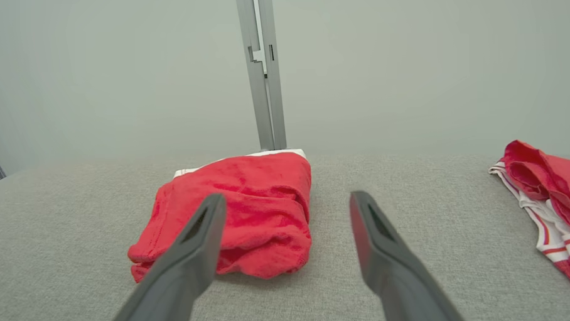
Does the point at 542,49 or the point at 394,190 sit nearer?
the point at 394,190

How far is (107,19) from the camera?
77.6 cm

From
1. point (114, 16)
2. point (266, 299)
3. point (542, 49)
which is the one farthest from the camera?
point (114, 16)

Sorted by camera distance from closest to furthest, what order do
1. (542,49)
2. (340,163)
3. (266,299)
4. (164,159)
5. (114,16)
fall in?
1. (266,299)
2. (340,163)
3. (164,159)
4. (542,49)
5. (114,16)

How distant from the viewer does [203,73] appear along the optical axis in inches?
31.25

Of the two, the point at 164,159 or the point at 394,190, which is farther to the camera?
the point at 164,159

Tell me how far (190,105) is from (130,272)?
2.049 feet

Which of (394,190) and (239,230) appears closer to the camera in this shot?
(239,230)

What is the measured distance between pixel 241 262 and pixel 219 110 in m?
0.645

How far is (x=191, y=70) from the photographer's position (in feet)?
2.618

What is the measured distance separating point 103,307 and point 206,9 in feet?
2.207

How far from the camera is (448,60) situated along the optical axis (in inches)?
26.69

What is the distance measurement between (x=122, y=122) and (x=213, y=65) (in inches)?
13.65

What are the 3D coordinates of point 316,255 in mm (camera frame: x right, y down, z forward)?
(29, 85, 275)

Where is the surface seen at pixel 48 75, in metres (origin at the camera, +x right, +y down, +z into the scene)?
(-0.683, -0.248, 0.874)

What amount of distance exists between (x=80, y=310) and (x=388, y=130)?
702mm

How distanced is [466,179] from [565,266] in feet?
0.496

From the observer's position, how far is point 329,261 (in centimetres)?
26.8

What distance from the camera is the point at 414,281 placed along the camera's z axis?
0.236ft

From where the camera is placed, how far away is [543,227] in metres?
0.274

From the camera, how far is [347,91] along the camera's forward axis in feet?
2.455

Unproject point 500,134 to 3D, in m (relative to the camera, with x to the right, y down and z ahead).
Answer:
(0.496, -0.059, 0.723)

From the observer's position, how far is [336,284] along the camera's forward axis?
246 millimetres
